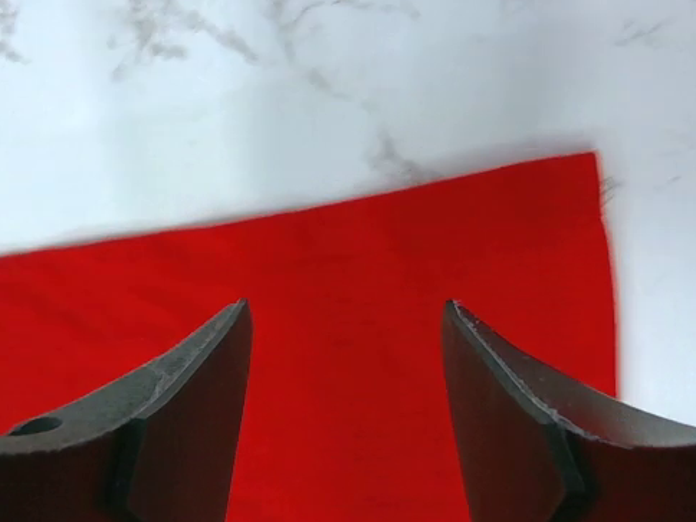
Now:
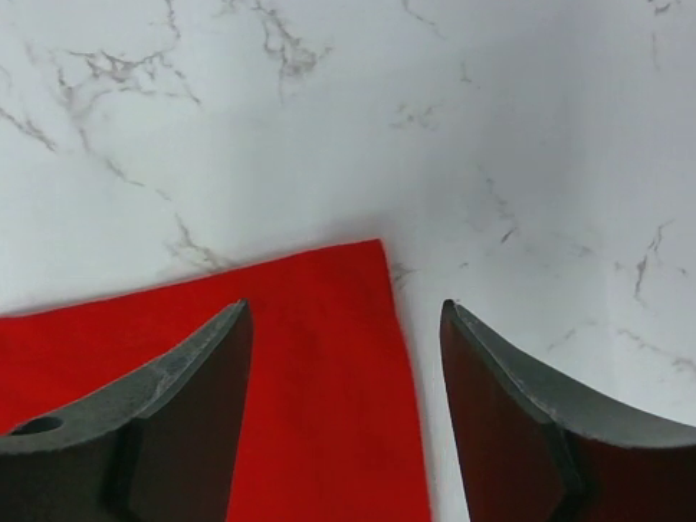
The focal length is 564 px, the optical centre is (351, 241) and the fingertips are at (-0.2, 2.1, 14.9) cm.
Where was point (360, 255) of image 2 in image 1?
[568, 168]
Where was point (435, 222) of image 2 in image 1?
[649, 137]
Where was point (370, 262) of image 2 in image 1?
[580, 175]
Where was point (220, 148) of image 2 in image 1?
[434, 62]
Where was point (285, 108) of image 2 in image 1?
[506, 25]
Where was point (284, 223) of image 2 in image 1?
[493, 136]
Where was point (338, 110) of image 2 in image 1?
[562, 26]
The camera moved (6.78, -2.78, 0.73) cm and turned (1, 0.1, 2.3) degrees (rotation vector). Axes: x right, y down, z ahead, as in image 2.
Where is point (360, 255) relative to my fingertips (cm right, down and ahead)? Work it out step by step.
Same point in image 1: (568, 168)
Lens distortion: small
With the camera's turn undone = (568, 168) rotated by (-1, -0.1, -2.3) degrees = (563, 169)
Shift in x = 563 − 360 = 203 px
Pixels from centre = 563 − 351 = 212 px
Depth = (focal length × move right − pixels from centre × move ahead) ÷ shift = (564 × 6.78 − 212 × 0.73) ÷ 203 = (3823.92 − 154.76) ÷ 203 = 3669.16 ÷ 203 = 18.1 cm
Right of the camera = (x − centre x) × depth ÷ focal length = (360 − 351) × 18.1 ÷ 564 = 0.3 cm
Down from the camera = (y − centre y) × depth ÷ focal length = (255 − 241) × 18.1 ÷ 564 = 0.4 cm
Offset = (right, down, depth) − fingertips = (0.3, 0.4, 18.1) − (-0.2, 2.1, 14.9) = (0.5, -1.7, 3.2) cm
Between the fingers? no
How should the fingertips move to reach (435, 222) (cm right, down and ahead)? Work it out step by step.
Same point in image 1: (649, 137)
Lens distortion: small
With the camera's turn undone = (649, 137) rotated by (-1, -0.1, -2.3) degrees = (643, 135)
Shift in x = 643 − 435 = 208 px
Pixels from centre = 643 − 351 = 292 px
Depth = (focal length × move right − pixels from centre × move ahead) ÷ shift = (564 × 6.78 − 292 × 0.73) ÷ 208 = (3823.92 − 213.16) ÷ 208 = 3610.76 ÷ 208 = 17.4 cm
Right of the camera = (x − centre x) × depth ÷ focal length = (435 − 351) × 17.4 ÷ 564 = 2.6 cm
Down from the camera = (y − centre y) × depth ÷ focal length = (222 − 241) × 17.4 ÷ 564 = -0.6 cm
Offset = (right, down, depth) − fingertips = (2.6, -0.6, 17.4) − (-0.2, 2.1, 14.9) = (2.8, -2.7, 2.5) cm
Between the fingers? no
